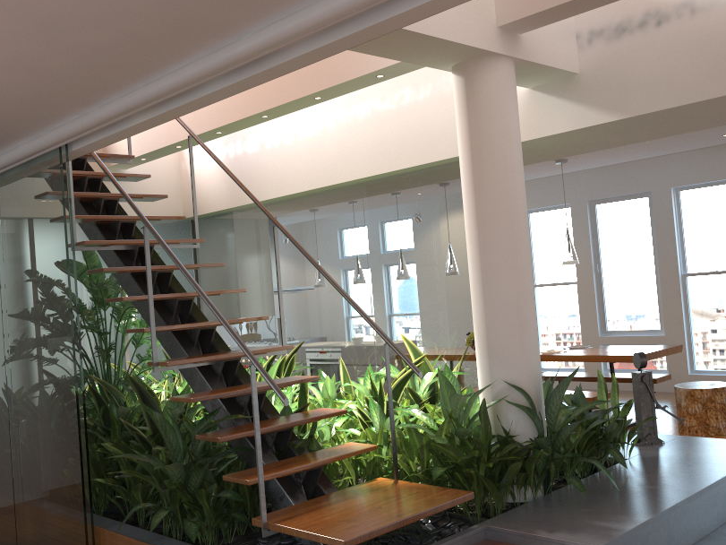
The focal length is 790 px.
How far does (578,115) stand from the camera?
4483mm

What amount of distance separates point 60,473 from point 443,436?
6.52 ft

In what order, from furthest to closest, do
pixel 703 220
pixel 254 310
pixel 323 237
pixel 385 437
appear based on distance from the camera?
pixel 703 220 > pixel 254 310 > pixel 323 237 > pixel 385 437

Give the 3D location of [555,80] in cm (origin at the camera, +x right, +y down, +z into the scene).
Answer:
(112, -112, 458)

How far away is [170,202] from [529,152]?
12.1ft

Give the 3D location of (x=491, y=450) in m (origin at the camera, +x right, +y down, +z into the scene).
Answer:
(0.65, 0.90, 4.01)

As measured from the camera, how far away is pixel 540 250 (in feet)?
34.1

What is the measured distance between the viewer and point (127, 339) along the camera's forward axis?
7.17 m

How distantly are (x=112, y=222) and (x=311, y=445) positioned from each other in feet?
6.32

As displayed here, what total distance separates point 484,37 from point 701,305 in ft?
20.1

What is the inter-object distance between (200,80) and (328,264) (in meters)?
3.42

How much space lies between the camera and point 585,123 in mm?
4457

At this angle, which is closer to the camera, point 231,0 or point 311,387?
point 231,0

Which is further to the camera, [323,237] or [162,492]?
[323,237]

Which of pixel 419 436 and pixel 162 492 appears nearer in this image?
pixel 162 492

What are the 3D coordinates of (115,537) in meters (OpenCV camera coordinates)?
(-1.20, 1.28, 3.88)

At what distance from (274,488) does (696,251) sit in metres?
6.81

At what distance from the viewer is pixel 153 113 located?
3.45 m

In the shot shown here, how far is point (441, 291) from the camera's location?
5.48 m

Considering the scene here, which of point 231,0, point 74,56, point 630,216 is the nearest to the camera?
point 231,0

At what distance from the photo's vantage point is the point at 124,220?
4816 millimetres

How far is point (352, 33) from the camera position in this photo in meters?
2.54

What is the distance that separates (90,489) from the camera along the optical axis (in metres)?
4.00
